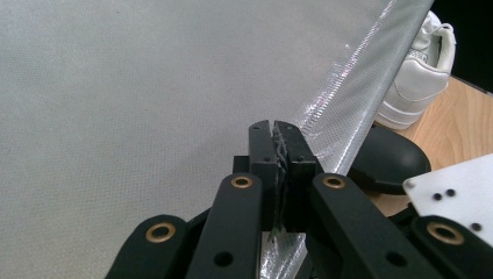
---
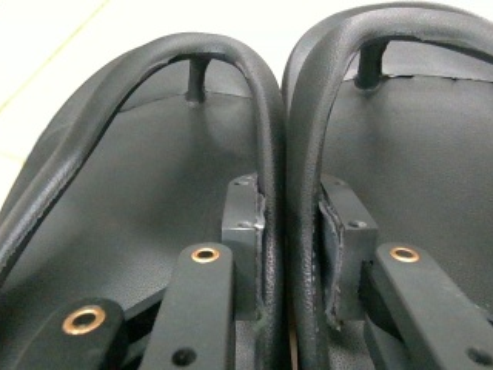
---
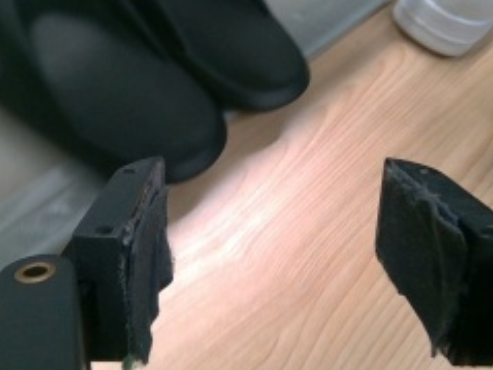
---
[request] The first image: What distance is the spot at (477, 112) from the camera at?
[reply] Approximately 0.409 metres.
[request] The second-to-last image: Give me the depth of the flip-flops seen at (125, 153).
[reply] Around 0.188 metres.
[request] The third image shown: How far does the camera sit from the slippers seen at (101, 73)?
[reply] It's about 0.277 metres away.
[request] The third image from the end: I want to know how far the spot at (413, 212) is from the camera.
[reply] 0.201 metres, roughly.
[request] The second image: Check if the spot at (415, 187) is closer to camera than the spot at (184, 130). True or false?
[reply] True.
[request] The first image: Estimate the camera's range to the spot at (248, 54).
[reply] Looks like 0.152 metres.
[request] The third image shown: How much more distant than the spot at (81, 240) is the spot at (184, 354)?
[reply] The spot at (184, 354) is 0.170 metres farther back.
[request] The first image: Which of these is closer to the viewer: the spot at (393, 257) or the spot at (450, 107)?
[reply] The spot at (393, 257), I think.
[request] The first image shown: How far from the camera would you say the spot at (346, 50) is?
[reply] 0.158 metres, roughly.
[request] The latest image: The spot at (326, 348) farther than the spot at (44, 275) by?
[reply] Looks like 0.194 metres.
